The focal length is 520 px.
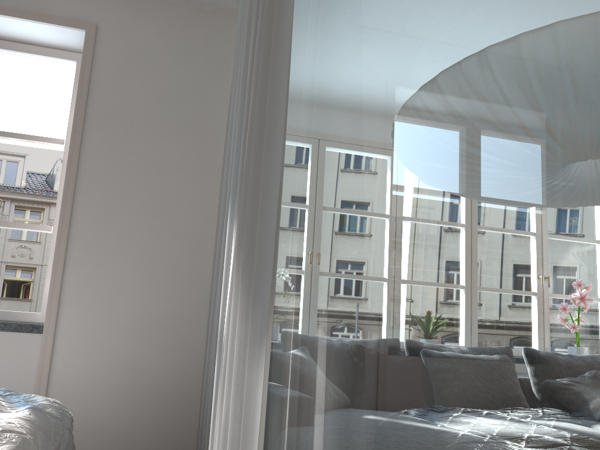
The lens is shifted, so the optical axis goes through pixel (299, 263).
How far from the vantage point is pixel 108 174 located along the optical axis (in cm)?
287

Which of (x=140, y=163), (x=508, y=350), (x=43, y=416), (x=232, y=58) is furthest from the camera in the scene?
(x=232, y=58)

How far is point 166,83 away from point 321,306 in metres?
2.46

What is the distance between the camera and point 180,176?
2965 millimetres

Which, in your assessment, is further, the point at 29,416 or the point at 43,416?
the point at 43,416

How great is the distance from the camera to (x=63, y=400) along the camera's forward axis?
2651 millimetres

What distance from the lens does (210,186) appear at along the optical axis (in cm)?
300

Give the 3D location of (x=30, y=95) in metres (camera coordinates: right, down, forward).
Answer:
(-14.80, -9.24, 28.49)

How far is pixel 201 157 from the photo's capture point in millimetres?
3010

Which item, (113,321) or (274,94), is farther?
(113,321)

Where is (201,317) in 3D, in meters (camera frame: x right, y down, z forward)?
(-0.54, 0.30, 2.87)

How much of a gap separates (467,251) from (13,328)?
2708mm

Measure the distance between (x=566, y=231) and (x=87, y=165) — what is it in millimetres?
2879

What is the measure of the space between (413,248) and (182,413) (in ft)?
7.94

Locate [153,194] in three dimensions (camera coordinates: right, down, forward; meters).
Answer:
(-0.82, -0.39, 2.91)

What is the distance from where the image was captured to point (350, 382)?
31.7 inches

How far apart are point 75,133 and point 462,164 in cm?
278

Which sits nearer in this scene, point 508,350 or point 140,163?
point 508,350

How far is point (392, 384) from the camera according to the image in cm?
65

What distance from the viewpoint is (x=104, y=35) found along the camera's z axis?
2989 mm

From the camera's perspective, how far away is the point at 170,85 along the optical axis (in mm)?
3036

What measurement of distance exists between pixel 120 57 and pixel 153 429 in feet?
6.87

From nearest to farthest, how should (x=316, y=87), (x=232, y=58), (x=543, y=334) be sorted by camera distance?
(x=543, y=334) → (x=316, y=87) → (x=232, y=58)
